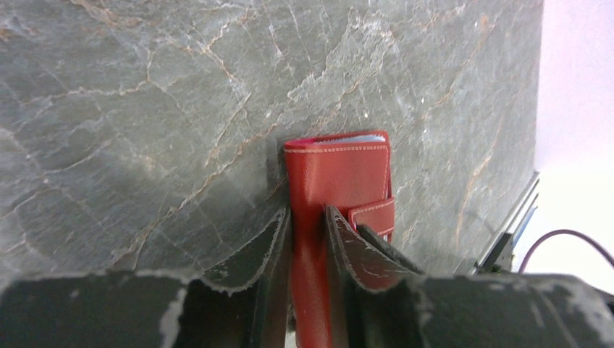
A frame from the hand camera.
(1) Estimate depth: the surface at (237, 158). Report lengths in inches. Just the number.
Solution: 5.2
(2) How far from the surface at (130, 56) is the surface at (287, 232) in inches? Just the number.
Solution: 3.2
(3) Tell me the distance from the camera to the surface at (130, 56). Report lengths in inches. Just the number.
Solution: 3.9
(4) Report the depth value at the surface at (237, 17). Report lengths in inches. Just the number.
Solution: 4.9
(5) closest to cam between the surface at (135, 167) and the surface at (260, 219)?
Solution: surface at (135, 167)
(6) What's the z-distance of the surface at (92, 259) from the camera in inches? Just the number.
Solution: 3.9
